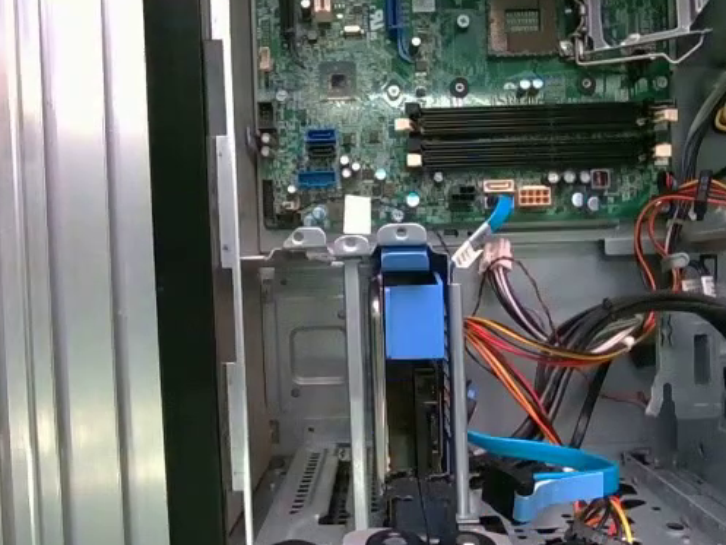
range to the surface at (272, 253): 20.8 cm
the surface at (262, 13) camera distance: 34.4 cm
the disk at pixel (417, 373) depth estimate: 20.7 cm
true distance the surface at (693, 35) to the surface at (568, 214): 11.5 cm
farther from viewpoint the surface at (644, 298) vs the surface at (306, 379): the surface at (306, 379)
the surface at (568, 214) z-depth: 34.0 cm
